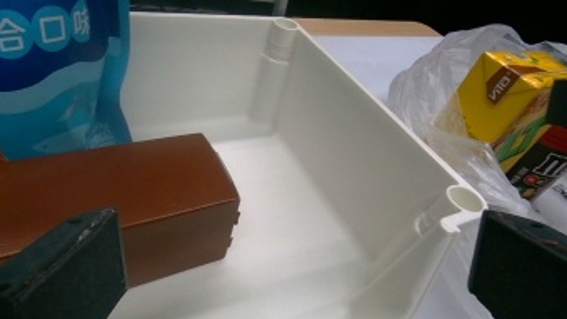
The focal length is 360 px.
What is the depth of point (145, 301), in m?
0.179
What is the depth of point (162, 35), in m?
0.226
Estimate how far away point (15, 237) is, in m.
0.130
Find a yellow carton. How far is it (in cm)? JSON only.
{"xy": [511, 79], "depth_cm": 20.8}
